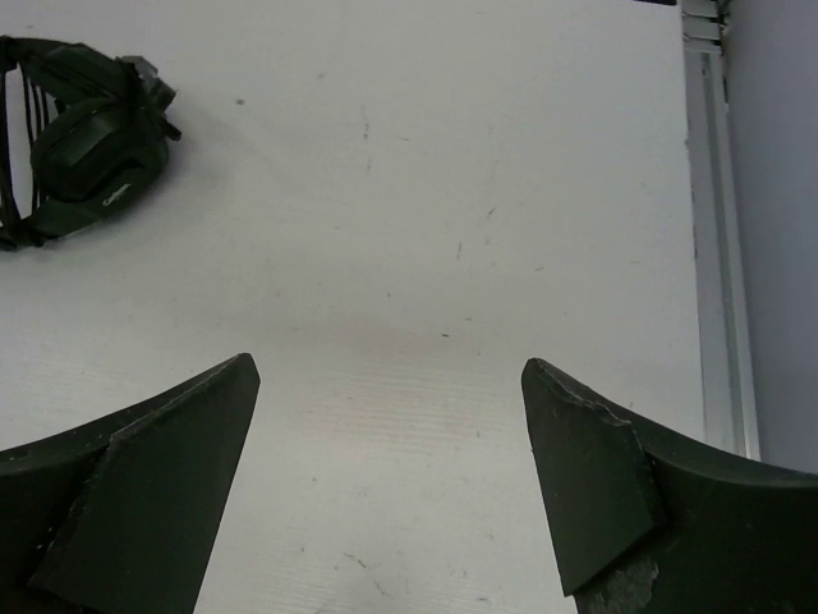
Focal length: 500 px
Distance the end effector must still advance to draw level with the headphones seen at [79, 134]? 218 mm
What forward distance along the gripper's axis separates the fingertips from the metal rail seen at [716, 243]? 228 mm
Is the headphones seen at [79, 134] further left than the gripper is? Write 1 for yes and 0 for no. 1
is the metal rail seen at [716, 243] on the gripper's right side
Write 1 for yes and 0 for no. 1
